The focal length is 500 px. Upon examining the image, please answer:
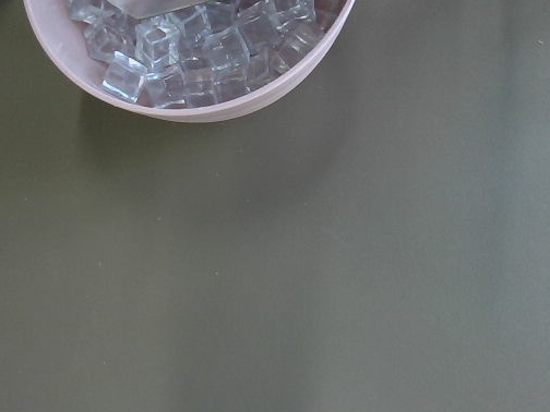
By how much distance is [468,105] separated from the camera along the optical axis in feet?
1.133

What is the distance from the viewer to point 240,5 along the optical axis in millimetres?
312

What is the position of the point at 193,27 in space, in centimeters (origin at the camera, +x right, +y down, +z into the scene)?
(-5.0, -11.1, 31.3)

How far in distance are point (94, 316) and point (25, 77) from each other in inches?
7.56

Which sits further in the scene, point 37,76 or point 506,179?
point 37,76

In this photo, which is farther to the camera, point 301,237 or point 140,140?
point 140,140

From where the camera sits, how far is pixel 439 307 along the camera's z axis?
1.083 ft

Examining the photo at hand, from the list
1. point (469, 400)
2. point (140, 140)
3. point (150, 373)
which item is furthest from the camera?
point (140, 140)

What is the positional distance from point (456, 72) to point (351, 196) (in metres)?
0.111

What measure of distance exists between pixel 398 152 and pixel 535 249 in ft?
0.350

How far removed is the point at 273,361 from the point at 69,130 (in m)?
0.226

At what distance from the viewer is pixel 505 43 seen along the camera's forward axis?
348mm

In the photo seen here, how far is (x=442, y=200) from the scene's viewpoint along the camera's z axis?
1.112 feet

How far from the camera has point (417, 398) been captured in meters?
0.324

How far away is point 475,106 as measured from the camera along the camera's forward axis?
34.5 cm

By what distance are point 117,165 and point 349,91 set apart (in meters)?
0.176

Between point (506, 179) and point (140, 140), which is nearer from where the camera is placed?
point (506, 179)

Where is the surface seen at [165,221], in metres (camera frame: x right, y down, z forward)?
(-0.079, 0.011, 0.359)

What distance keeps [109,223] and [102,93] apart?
115 mm

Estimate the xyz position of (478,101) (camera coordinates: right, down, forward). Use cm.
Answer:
(13.7, -7.0, 34.5)

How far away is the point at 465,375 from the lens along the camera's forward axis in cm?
32.3

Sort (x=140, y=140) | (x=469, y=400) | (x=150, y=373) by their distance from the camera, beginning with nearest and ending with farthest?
(x=469, y=400)
(x=150, y=373)
(x=140, y=140)

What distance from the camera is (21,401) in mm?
353
